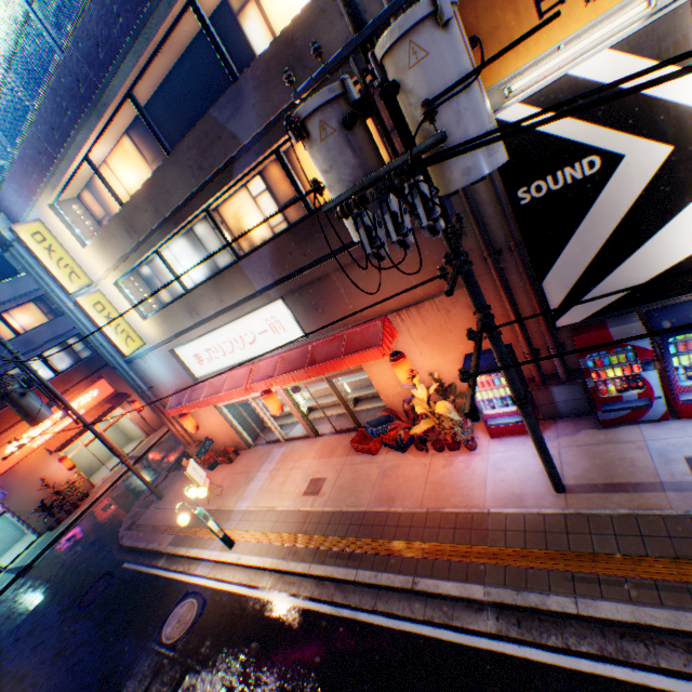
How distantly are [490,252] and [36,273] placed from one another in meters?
16.2

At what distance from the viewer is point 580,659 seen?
4902mm

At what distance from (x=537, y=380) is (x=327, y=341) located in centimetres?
537

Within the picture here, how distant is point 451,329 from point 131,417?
2453 centimetres

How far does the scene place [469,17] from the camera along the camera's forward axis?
17.4 ft

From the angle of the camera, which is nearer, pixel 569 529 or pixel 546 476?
pixel 569 529

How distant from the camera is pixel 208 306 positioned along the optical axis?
11.2 m

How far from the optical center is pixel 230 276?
1015 centimetres

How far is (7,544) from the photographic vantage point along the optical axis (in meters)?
20.2

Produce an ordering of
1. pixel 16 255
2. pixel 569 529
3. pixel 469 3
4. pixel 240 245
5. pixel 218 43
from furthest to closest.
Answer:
1. pixel 16 255
2. pixel 240 245
3. pixel 218 43
4. pixel 569 529
5. pixel 469 3

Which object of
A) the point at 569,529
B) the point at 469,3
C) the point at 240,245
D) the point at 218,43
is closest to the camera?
the point at 469,3

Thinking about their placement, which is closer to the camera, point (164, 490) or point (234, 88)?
point (234, 88)

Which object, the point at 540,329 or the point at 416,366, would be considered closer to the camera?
the point at 540,329

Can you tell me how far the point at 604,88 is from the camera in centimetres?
228

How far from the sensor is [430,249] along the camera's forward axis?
25.9 feet

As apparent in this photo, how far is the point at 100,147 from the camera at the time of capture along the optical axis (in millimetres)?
9961

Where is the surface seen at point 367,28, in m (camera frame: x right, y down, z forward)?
(0.24, -3.60, 3.92)

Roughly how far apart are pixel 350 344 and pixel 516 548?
556cm

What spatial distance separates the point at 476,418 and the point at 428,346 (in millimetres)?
5309

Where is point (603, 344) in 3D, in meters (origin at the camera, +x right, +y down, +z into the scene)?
(2.31, -0.01, 3.10)

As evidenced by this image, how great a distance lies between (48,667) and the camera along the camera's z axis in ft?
34.1

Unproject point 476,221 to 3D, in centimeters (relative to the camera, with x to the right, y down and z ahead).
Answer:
(249, -239, 662)

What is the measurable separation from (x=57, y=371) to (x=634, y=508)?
27.7 meters
